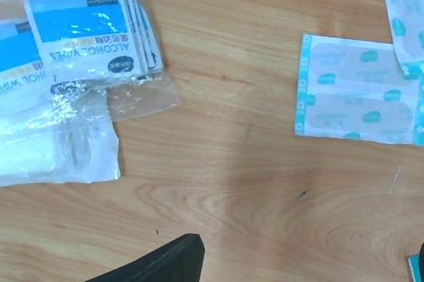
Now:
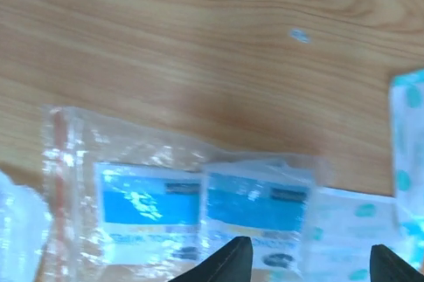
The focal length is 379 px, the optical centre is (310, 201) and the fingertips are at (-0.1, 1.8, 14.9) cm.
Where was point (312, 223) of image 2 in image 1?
[326, 70]
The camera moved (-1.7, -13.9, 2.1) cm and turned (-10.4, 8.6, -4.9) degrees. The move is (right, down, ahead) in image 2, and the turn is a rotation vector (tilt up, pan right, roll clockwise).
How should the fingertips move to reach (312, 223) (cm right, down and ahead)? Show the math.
Match in image 1: (326, 70)
Lens distortion: small
With the camera's turn undone = (326, 70) rotated by (10.4, -8.6, 4.9) degrees = (283, -14)
Shift in y = -14 - 223 = -237 px
Pixels from centre = -14 - 201 = -215 px
Depth = (focal length * move down - pixels from centre * move ahead) / shift = (379 * (-13.9) - (-215) * 2.1) / (-237) = (-5268.1 - (-451.5)) / (-237) = -4816.6 / (-237) = 20.3 cm
Right of the camera = (x - centre x) * depth / focal length = (312 - 310) * 20.3 / 379 = 0.1 cm
Down from the camera = (y - centre y) * depth / focal length = (223 - 201) * 20.3 / 379 = 1.2 cm
From the fingertips = (right, down, depth) - fingertips = (0.1, 1.2, 20.3) - (-0.1, 1.8, 14.9) = (0.2, -0.6, 5.4) cm
Is that point where the fingertips would close? no
